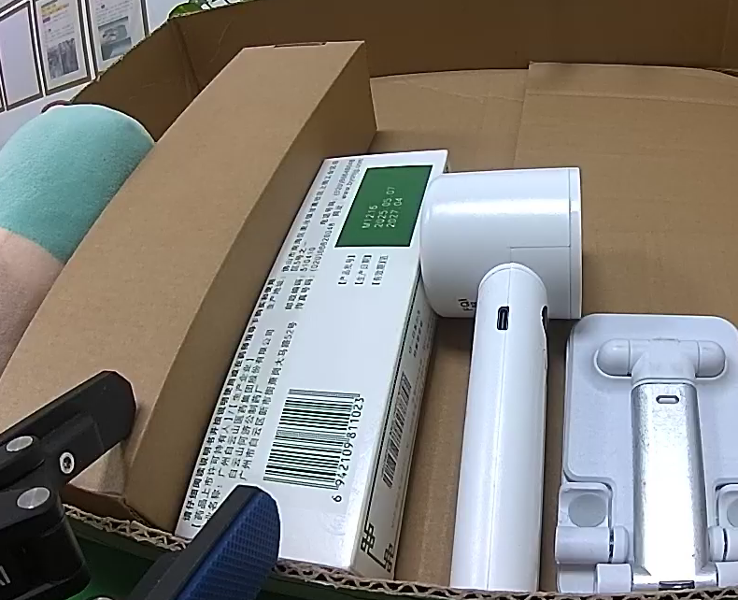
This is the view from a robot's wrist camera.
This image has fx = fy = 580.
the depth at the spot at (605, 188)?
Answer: 9.9 in
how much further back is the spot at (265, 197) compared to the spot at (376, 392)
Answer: 1.7 in
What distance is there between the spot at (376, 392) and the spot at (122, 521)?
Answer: 3.3 in
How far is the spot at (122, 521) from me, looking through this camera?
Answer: 5.6 in
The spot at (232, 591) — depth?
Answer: 3.5 in
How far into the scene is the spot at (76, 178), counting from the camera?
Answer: 8.5 in
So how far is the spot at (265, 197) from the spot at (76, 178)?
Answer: 3.5 in
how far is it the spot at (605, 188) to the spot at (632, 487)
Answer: 6.3 in
